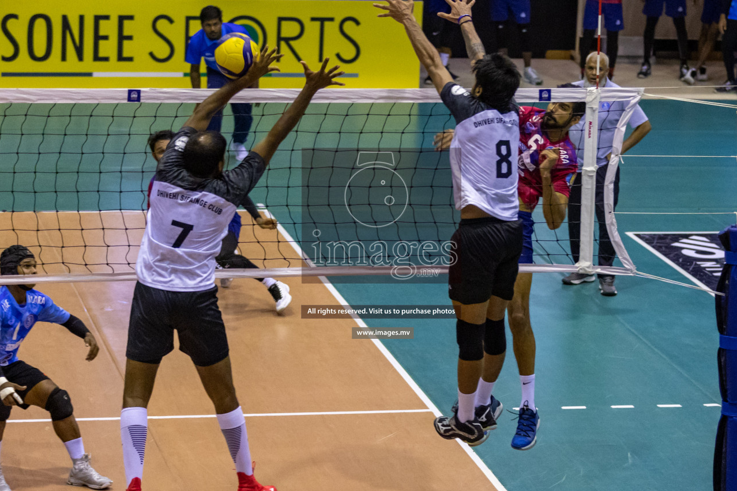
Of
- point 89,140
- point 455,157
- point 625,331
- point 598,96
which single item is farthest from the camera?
point 89,140

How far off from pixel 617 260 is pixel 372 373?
3519 millimetres

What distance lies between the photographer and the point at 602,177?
9497 millimetres

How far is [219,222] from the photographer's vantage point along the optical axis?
5263mm

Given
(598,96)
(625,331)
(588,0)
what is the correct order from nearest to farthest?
(598,96), (625,331), (588,0)

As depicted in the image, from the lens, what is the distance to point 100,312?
9.05m

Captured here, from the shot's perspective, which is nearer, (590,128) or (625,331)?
(590,128)

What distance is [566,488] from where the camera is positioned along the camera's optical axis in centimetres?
654

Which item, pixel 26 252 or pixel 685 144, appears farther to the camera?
pixel 685 144

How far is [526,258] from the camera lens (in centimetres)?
674

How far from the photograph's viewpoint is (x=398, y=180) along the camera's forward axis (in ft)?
43.0

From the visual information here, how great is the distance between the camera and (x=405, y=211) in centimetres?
1203

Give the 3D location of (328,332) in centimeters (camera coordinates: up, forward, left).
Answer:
(-74, 886, 34)

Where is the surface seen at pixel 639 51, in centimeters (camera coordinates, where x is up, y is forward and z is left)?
(375, 2009, -522)

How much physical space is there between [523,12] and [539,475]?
12456 millimetres

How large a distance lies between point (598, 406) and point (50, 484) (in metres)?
3.83

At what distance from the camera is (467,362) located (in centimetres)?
579

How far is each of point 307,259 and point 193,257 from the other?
4.89m

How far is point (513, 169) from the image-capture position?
5.67 m

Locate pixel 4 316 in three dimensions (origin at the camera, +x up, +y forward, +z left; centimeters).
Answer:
(-41, 612, 212)

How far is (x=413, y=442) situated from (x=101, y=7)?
10.8 m

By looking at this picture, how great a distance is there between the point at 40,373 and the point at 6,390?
54 cm

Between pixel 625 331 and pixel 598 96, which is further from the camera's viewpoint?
pixel 625 331
